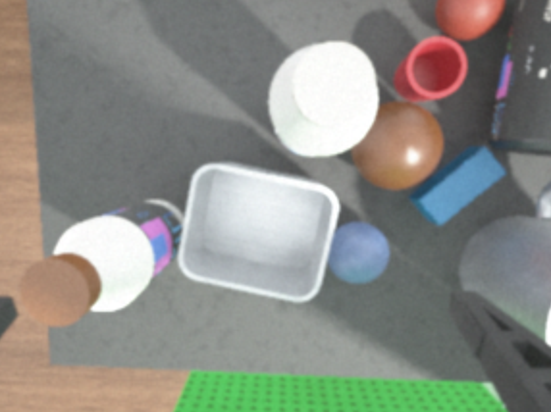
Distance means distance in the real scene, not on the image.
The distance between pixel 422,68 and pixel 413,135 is 7.1 centimetres.
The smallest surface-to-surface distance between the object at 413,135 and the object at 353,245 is 2.7 centimetres.
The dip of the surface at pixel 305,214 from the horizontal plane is 0 deg.
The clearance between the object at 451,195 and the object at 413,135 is 1.0 centimetres.
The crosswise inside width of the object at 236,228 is 6.7 centimetres.
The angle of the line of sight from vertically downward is 7 deg.
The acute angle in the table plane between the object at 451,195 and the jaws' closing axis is 40 deg.
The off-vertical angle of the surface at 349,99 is 90 deg.
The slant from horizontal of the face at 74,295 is 0 deg.
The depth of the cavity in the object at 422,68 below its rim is 3.5 centimetres.
